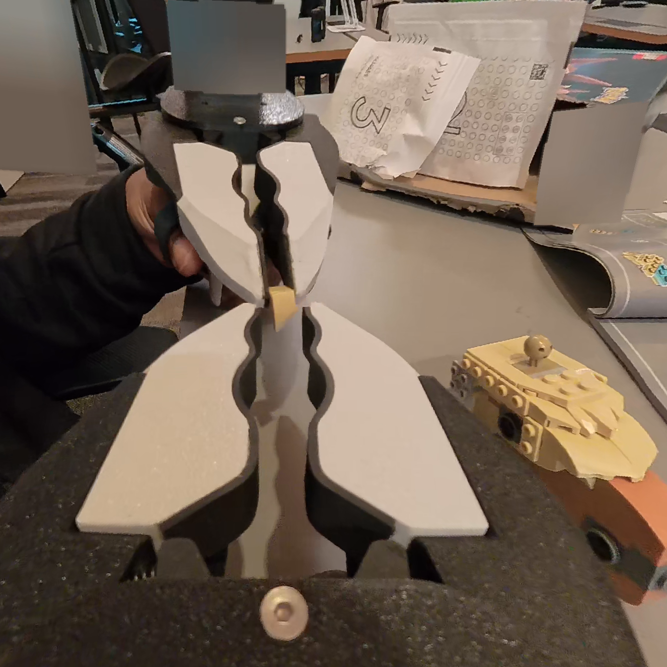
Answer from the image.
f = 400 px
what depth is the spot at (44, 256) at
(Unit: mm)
Looks like 259 millimeters.
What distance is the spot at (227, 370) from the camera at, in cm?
Estimated at 9.3 centimeters.
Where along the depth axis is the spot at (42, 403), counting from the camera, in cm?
27.1 centimeters, roughly.
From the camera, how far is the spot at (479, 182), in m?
0.421 meters or so.
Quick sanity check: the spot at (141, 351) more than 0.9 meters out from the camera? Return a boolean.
False
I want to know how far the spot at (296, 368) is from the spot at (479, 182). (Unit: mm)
Around 298 millimeters.
